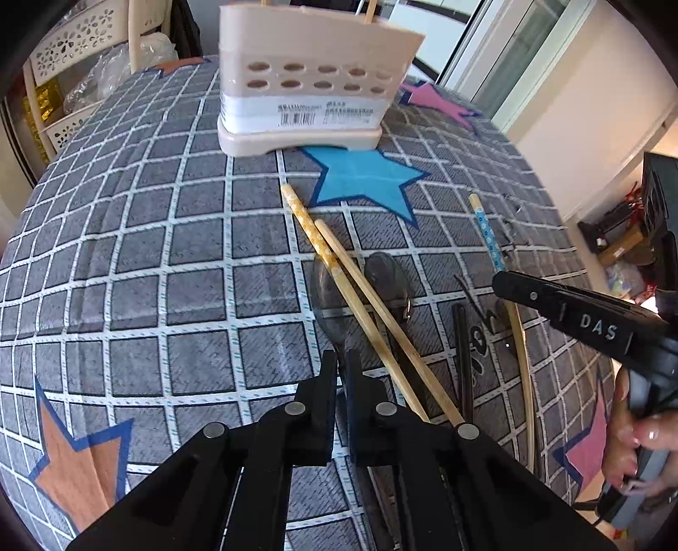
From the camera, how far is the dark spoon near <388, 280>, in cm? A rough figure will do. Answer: 17 centimetres
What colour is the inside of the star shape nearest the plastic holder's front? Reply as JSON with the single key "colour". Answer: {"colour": "blue"}
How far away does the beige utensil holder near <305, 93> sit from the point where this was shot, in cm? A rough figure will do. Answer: 16 centimetres
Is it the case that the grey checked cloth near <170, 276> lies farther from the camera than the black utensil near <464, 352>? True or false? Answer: false
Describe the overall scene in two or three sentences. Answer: A black gripper reaches over a table covered with a patterned cloth, where chopsticks and spoons are lying. A plastic holder with holes in its side stands at the far end of the table. On the right, a hand is holding a device marked "DAS".
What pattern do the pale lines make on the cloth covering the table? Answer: The pale lines cross each other to form a grid of squares.
